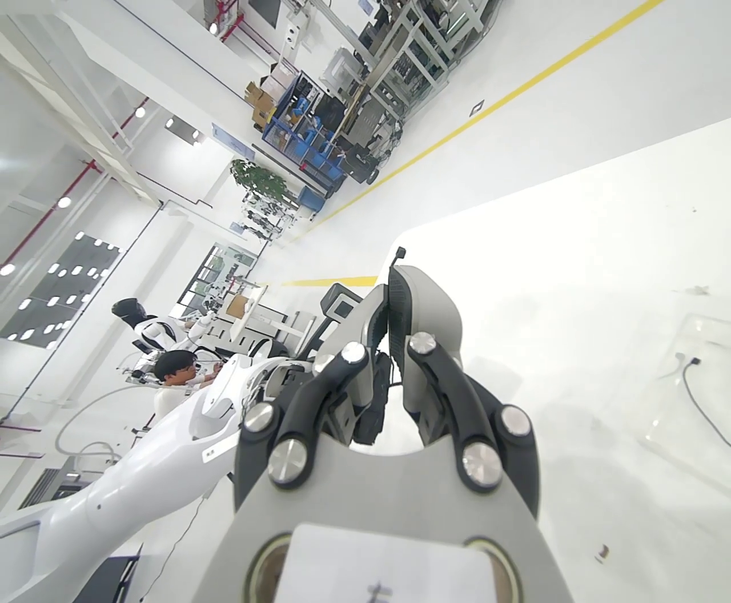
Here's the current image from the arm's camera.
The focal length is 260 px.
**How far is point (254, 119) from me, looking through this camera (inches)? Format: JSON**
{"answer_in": 162.6}

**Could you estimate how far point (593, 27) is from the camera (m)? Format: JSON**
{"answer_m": 1.529}

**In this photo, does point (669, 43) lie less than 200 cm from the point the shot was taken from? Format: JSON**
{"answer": true}

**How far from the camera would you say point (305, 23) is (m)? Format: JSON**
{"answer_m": 3.925}

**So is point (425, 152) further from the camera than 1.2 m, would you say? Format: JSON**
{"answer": true}

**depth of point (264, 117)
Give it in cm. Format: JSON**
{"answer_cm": 411.8}

